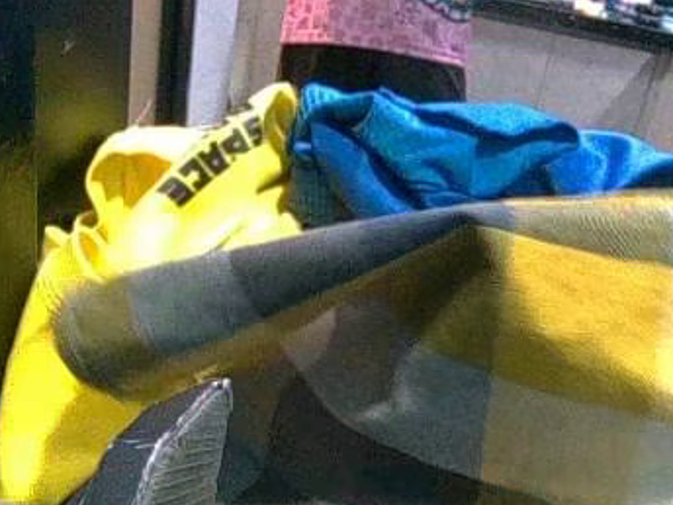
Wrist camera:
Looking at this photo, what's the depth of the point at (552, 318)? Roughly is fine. 7 in or so.
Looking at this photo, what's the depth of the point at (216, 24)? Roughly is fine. 45 in or so.
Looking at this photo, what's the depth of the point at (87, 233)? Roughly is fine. 11 in or so.
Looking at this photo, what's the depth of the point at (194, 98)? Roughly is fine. 44 in or so.
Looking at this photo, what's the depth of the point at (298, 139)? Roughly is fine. 17 in or so.
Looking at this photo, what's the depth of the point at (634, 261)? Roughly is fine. 7 in or so.
